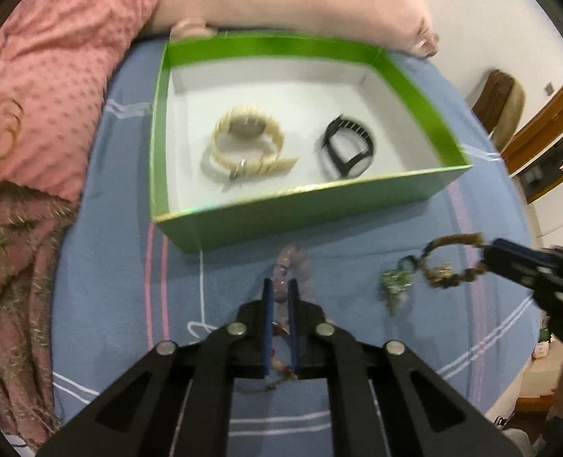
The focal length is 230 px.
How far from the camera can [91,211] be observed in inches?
6.27

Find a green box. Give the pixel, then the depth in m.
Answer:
(408, 87), 0.210 m

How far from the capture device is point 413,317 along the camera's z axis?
0.589ft

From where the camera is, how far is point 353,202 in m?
0.165

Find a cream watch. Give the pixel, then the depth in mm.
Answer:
[247, 144], 208 mm

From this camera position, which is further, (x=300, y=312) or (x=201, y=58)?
(x=201, y=58)

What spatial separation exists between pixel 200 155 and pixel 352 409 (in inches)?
8.43

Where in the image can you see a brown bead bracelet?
(445,269)

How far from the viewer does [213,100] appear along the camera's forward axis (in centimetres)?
22.4

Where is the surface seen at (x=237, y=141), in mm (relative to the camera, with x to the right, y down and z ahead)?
(-42, -84, 207)

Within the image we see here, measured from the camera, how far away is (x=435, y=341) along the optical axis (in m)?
0.174

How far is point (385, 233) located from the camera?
20.4 cm

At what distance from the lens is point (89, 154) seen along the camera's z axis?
166 mm

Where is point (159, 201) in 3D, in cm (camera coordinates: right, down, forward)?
(-6.8, -1.5, 11.4)

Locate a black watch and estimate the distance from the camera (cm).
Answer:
(348, 147), 23.1 cm

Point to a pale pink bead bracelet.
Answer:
[291,265]

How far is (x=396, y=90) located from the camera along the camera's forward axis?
230 mm

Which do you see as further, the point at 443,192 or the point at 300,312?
the point at 443,192

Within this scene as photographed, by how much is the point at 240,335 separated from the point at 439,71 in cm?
79.1

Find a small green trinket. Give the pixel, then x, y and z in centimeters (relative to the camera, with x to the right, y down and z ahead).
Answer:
(394, 283), at (9.9, 4.8, 17.8)

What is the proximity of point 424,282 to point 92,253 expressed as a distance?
0.316m

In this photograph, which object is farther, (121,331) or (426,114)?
(426,114)

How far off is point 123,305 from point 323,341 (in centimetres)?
15.9
